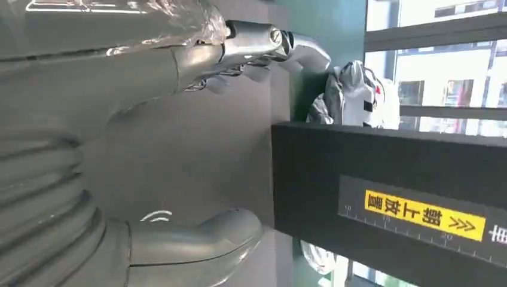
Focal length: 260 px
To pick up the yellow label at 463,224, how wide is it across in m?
0.022 m
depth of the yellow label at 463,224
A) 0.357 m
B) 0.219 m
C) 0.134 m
B) 0.219 m
